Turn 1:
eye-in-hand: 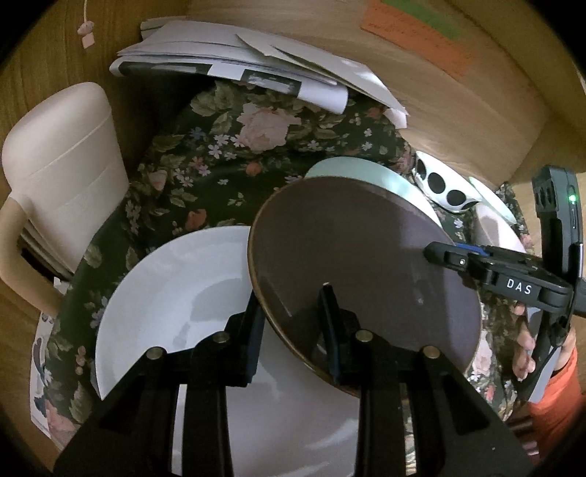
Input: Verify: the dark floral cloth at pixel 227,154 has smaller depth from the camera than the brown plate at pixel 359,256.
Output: No.
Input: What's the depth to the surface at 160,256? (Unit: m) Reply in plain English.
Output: About 0.14 m.
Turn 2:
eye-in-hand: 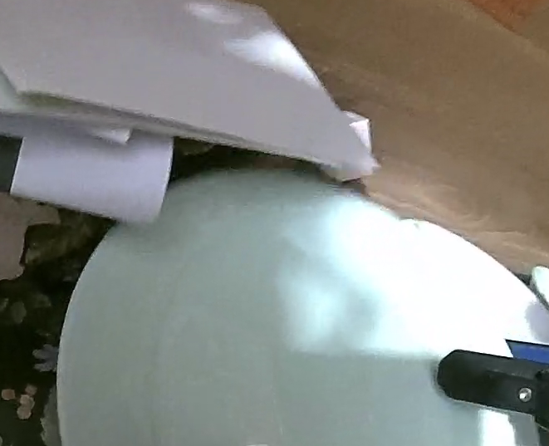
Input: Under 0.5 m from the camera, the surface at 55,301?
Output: Yes.
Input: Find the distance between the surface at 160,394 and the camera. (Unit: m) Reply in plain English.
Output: Roughly 0.12 m.
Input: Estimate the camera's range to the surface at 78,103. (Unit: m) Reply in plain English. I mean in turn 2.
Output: Depth: 0.11 m.
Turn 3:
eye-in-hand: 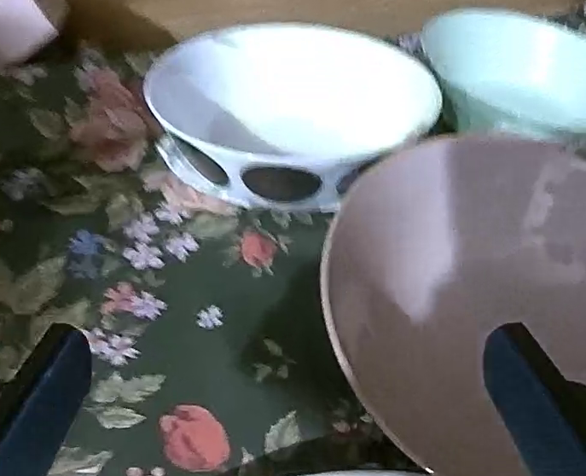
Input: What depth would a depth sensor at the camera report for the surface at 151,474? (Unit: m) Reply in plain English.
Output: The depth is 0.18 m.
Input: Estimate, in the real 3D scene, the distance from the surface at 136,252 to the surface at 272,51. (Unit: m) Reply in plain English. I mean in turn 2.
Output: I'd say 0.13 m.
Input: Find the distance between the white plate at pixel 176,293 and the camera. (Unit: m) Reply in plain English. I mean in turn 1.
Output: That's 0.14 m.
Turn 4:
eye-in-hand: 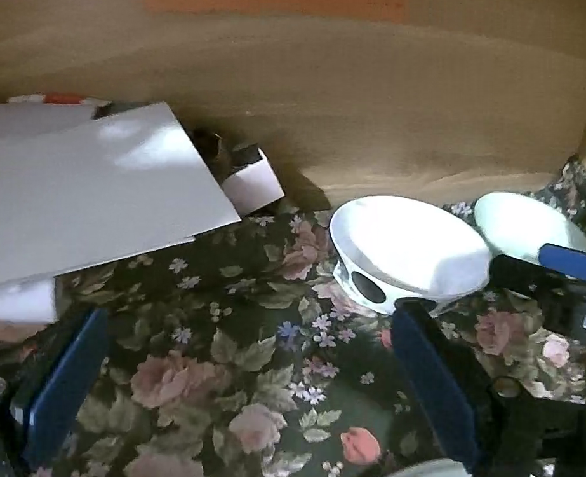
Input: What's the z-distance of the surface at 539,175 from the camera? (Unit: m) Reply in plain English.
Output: Its depth is about 0.44 m.
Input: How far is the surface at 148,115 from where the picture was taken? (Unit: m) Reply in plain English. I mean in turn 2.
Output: Its depth is about 0.12 m.
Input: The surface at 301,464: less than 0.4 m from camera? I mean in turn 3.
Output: Yes.
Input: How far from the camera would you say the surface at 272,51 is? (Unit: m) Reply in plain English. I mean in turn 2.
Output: Estimated at 0.22 m.
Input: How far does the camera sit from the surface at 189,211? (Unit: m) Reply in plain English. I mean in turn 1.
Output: 0.20 m from the camera.
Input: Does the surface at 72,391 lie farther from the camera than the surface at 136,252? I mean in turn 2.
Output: No.
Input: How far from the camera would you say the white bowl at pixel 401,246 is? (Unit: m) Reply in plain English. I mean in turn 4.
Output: Its depth is about 0.37 m.
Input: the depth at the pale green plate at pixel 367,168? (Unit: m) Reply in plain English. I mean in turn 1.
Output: 0.28 m, roughly.
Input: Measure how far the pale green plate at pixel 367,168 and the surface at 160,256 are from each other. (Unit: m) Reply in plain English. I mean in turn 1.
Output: About 0.26 m.
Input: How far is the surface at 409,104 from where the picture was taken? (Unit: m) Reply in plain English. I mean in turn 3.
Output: Around 0.26 m.
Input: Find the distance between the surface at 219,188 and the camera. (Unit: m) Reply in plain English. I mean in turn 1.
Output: The camera is 0.22 m from the surface at 219,188.
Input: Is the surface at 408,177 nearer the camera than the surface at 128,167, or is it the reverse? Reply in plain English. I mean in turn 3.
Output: Looks like the surface at 408,177.
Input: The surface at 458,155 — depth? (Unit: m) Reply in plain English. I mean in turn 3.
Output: Depth: 0.21 m.
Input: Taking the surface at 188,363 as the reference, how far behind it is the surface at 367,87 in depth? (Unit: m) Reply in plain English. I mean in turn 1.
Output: 0.10 m more distance.
